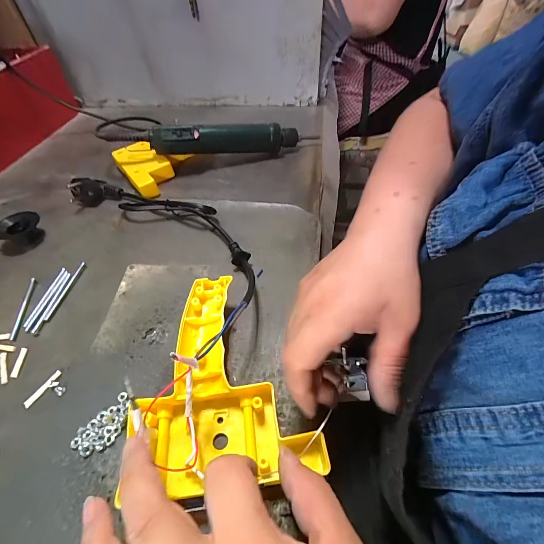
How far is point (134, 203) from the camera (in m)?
0.337
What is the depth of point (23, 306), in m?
0.293
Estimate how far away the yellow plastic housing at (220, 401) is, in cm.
22.6
